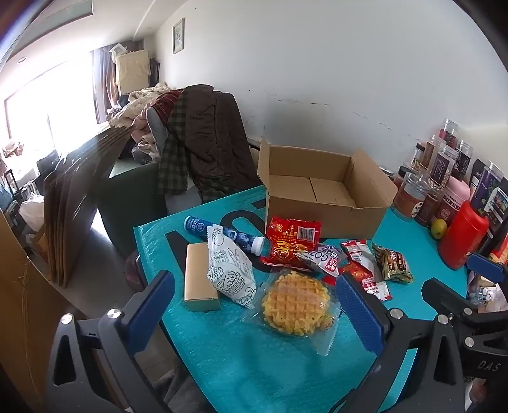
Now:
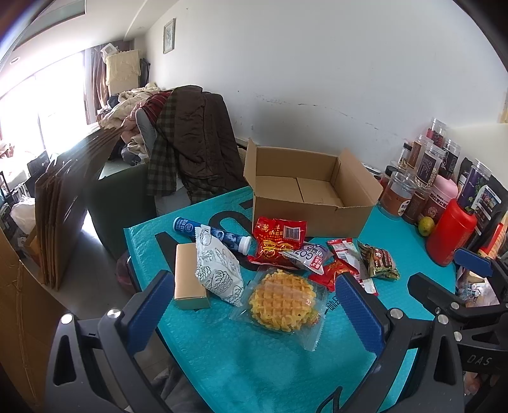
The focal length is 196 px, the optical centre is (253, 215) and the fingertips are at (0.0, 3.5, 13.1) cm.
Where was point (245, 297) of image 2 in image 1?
[257, 299]
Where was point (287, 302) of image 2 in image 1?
[300, 305]
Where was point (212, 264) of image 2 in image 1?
[224, 265]
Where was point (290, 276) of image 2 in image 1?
[304, 278]
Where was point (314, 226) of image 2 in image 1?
[328, 227]
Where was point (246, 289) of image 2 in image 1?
[259, 291]
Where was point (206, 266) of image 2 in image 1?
[218, 267]
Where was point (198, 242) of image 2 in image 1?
[210, 242]
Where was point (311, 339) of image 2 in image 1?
[324, 343]
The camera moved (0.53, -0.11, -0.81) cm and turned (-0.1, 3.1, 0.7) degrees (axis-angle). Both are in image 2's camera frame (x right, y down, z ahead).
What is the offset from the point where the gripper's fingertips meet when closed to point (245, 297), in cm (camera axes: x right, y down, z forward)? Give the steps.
Match in image 1: (257, 299)
Lens distortion: small
With the camera's turn undone = (257, 299) rotated by (0.1, -3.1, -0.7) degrees = (247, 299)
Parallax in x = 247 - 245 = 2 px, too small to triangulate
Depth ~ 25.5 cm
Right of the camera ~ -1.1 cm
Down from the camera ~ 11.5 cm
Offset = (right, down, depth) - fingertips = (-1.1, 11.5, 25.5) - (0.0, 3.5, 13.1) = (-1.1, 8.0, 12.4) cm
Would closing now pinch that exact spot? no
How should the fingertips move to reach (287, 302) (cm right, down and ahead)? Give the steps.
Match in image 1: (300, 305)
Lens distortion: too large to triangulate
Depth ~ 23.2 cm
Right of the camera ~ 4.4 cm
Down from the camera ~ 11.4 cm
Offset = (right, down, depth) - fingertips = (4.4, 11.4, 23.2) - (0.0, 3.5, 13.1) = (4.4, 7.9, 10.1) cm
Would closing now pinch that exact spot? no
